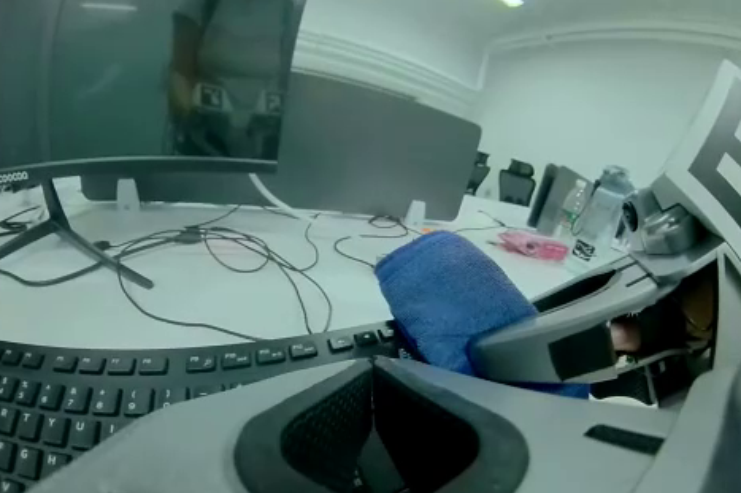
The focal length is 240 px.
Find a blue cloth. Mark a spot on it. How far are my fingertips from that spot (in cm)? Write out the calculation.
Where the fingertips would meet: pixel (382, 350), depth ≈ 11.0 cm
Blue cloth: pixel (446, 292), depth ≈ 13.5 cm
Ahead = object depth − fingertip depth = 13.5 − 11.0 = 2.5 cm
Right of the fingertips ≈ 3.9 cm
Down from the fingertips ≈ -2.3 cm
Straight-line distance = √(ahead² + right² + down²) = √(2.5² + 3.9² + (-2.3)²) = 5.2 cm
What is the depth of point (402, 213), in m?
0.512
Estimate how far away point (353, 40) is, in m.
2.367
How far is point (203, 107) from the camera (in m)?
0.202
